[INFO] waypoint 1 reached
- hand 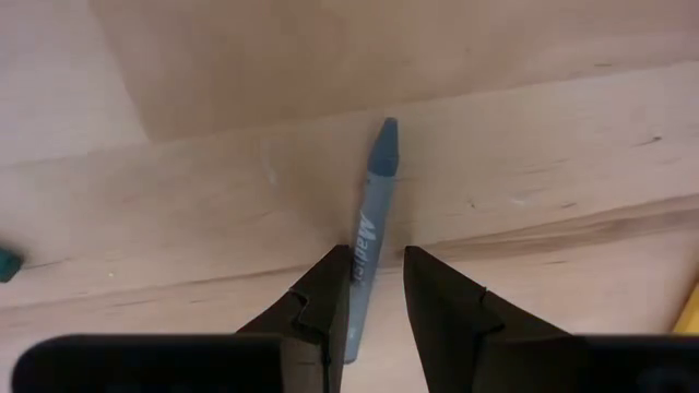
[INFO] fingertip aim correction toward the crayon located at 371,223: 4 mm to the left and 13 mm up
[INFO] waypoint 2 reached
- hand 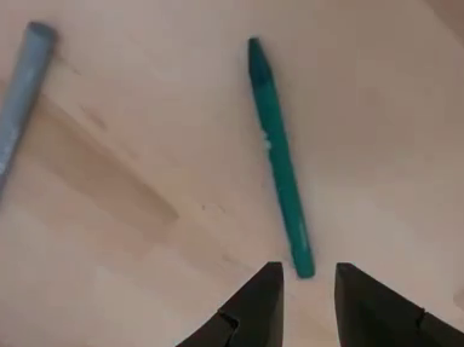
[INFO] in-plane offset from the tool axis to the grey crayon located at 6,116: 110 mm to the left and 38 mm up
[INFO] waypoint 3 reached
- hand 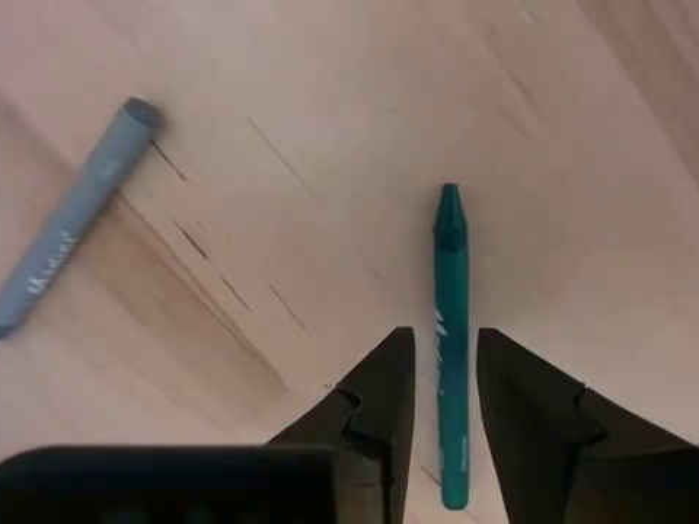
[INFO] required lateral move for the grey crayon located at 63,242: left
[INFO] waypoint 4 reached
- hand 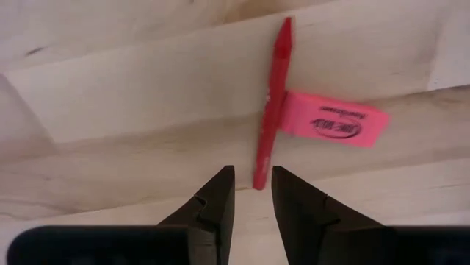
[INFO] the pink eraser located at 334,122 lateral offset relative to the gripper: 37 mm to the right
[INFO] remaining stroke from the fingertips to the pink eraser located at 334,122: 11 mm
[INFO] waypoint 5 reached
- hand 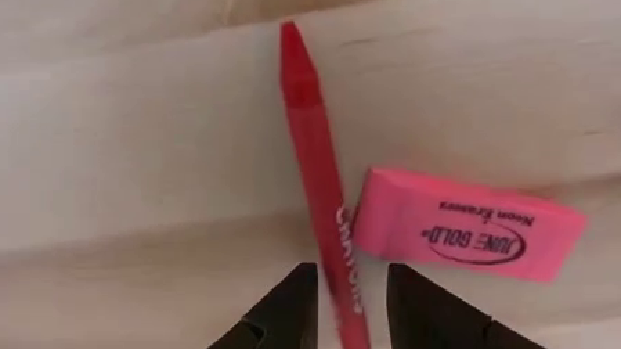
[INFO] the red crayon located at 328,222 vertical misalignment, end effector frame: 17 mm up
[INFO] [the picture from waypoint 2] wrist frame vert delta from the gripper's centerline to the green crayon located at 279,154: 26 mm up
